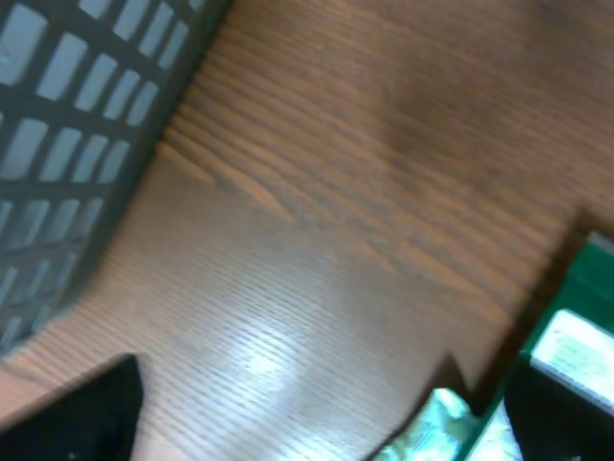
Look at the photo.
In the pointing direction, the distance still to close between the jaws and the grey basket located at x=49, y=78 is 9.5 centimetres.
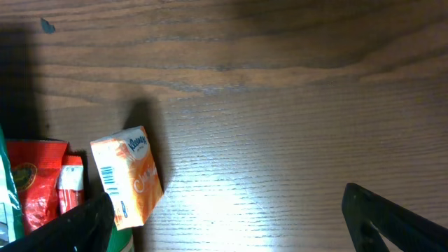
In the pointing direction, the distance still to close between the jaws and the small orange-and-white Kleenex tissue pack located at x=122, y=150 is 7.4 centimetres.
